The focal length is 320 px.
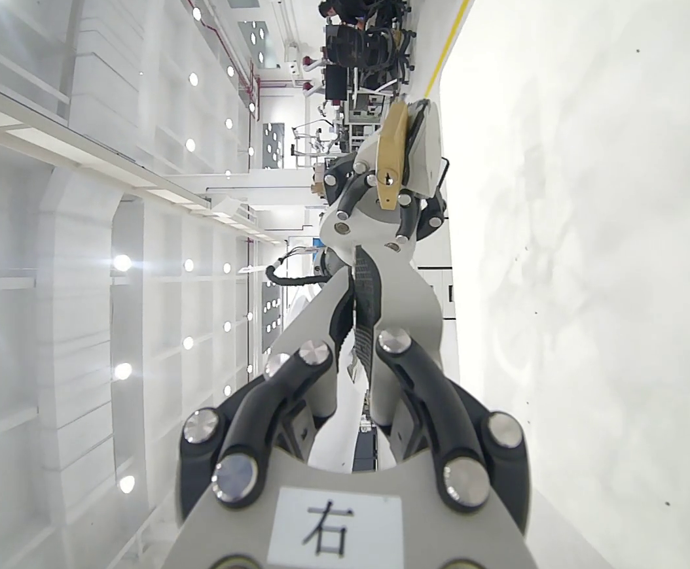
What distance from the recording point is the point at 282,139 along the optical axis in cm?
626.9

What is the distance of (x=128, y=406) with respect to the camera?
12.618 ft

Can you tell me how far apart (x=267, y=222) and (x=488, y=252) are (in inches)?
266.52

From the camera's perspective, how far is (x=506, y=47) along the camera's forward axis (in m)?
0.314

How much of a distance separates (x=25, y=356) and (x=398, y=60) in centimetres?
542.4

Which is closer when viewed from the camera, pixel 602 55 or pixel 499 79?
pixel 602 55

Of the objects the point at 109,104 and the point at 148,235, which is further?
the point at 148,235

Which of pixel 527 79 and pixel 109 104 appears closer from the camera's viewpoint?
pixel 527 79

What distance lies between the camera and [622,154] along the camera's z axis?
0.194 metres

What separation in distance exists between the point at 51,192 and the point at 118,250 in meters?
1.153

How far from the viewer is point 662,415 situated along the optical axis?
18.2 centimetres

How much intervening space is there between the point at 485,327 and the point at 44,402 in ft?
13.604

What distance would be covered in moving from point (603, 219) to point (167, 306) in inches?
206.27

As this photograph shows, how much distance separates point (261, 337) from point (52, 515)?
414.3 cm

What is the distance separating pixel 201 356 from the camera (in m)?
5.444

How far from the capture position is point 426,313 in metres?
0.096

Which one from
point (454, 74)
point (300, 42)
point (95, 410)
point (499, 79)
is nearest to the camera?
point (499, 79)

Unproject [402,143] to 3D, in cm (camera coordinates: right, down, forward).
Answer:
(3.2, -7.8, 16.7)

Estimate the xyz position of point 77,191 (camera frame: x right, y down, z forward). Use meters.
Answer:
(-2.899, -1.001, 3.135)

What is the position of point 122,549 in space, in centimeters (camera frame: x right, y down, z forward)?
(-264.2, 318.4, 351.3)

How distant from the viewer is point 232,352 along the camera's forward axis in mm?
6418

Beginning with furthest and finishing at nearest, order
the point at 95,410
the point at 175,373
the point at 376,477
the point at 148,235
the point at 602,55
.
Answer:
the point at 175,373 → the point at 148,235 → the point at 95,410 → the point at 602,55 → the point at 376,477

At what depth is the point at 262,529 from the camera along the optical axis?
0.200ft
